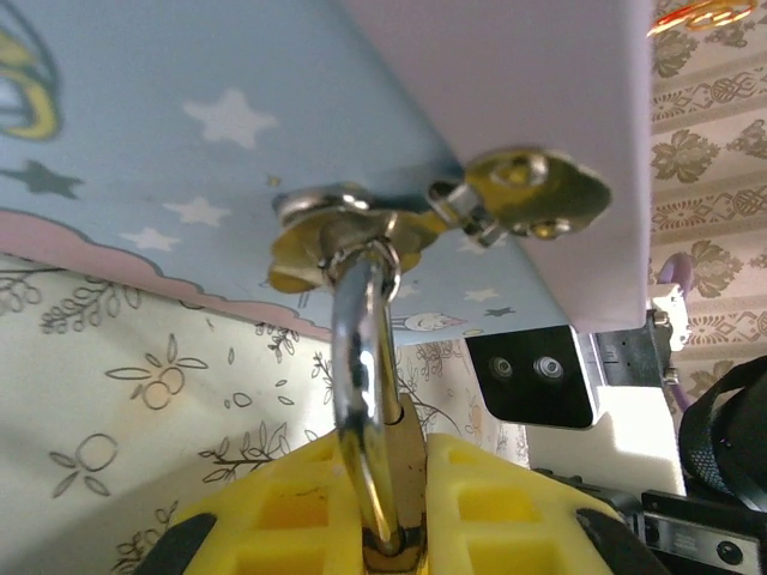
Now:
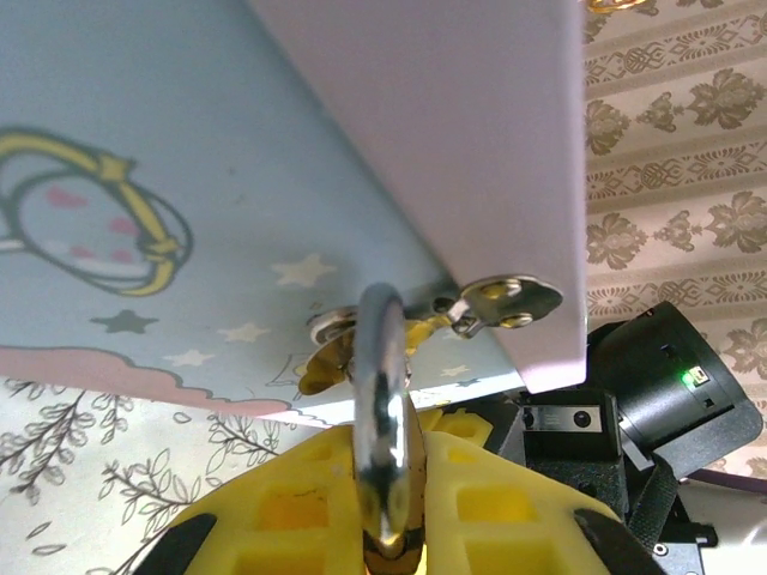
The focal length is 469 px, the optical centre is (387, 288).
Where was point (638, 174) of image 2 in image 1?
[729, 201]
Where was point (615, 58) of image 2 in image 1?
[701, 89]
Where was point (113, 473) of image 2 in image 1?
[321, 360]
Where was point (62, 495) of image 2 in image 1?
[295, 363]
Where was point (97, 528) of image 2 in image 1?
[313, 399]
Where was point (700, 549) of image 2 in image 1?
out of view
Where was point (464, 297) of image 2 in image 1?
moved
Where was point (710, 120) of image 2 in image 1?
out of view
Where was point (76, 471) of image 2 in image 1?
[302, 348]
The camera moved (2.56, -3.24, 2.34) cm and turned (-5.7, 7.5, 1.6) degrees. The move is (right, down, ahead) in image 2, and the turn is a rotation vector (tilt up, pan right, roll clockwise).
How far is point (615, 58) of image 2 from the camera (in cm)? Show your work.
In image 1: (701, 89)
Lens distortion: small
Without the rotation = (701, 89) rotated by (5.7, -7.5, -1.6) degrees = (625, 41)
Parallax in y = 41 - 58 = -17 px
Pixels from centre = 41 - 288 = -247 px
Depth = (focal length · move down - pixels from centre · move ahead) / parallax = (469 · (-3.24) - (-247) · 2.34) / (-17) = (-1519.56 - (-577.98)) / (-17) = -941.58 / (-17) = 55.4 cm
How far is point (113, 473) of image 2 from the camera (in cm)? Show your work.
In image 1: (321, 360)
Lens distortion: small
Without the rotation = (321, 360) rotated by (5.7, -7.5, -1.6) degrees = (259, 317)
Parallax in y = 317 - 473 = -156 px
Pixels from centre = 317 - 288 = 29 px
Depth = (focal length · move down - pixels from centre · move ahead) / parallax = (469 · (-3.24) - 29 · 2.34) / (-156) = (-1519.56 - 67.86) / (-156) = -1587.42 / (-156) = 10.2 cm
